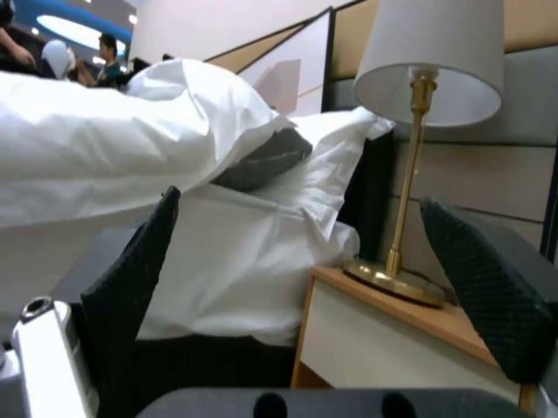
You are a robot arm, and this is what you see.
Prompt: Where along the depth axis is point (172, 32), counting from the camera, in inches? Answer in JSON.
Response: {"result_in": 93.2}

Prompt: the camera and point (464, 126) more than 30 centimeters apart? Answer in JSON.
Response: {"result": true}

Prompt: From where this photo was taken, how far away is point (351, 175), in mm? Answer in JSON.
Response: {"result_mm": 814}

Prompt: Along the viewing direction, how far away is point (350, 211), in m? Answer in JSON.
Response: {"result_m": 0.818}

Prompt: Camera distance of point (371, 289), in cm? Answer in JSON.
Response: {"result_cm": 54.3}

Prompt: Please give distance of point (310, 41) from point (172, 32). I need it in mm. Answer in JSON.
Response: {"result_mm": 1834}

